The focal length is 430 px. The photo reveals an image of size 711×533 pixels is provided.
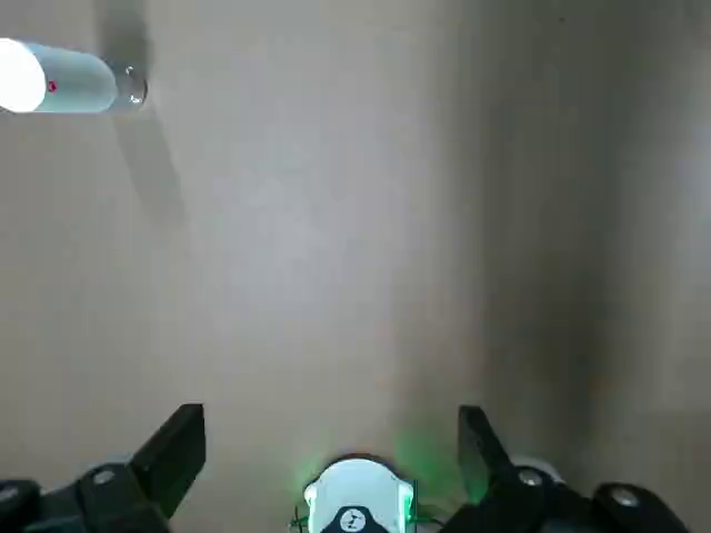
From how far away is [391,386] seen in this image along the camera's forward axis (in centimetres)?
68.2

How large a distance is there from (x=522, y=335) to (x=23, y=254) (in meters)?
0.748

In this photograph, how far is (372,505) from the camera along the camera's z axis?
0.665 metres

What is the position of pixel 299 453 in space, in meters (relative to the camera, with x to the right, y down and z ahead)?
(-0.100, 0.311, 0.738)

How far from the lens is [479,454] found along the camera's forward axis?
0.110 metres

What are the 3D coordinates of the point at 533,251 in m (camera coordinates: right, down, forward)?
(0.244, -0.029, 0.596)

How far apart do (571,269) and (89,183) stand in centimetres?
68.0

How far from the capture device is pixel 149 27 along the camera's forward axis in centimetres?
51.9

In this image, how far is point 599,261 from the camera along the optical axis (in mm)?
597

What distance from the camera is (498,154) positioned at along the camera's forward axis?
55.4 cm

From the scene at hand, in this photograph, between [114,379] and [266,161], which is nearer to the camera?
[266,161]

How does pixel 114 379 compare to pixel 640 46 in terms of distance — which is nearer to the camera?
pixel 640 46

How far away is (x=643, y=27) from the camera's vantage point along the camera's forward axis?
0.497 meters

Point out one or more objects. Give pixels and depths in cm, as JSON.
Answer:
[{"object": "oil pot", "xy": [61, 83], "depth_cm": 39.2}]

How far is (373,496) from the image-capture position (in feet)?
2.228

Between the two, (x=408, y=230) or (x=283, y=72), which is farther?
(x=408, y=230)

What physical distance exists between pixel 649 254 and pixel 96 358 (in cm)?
84.5

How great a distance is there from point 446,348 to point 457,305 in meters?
0.071
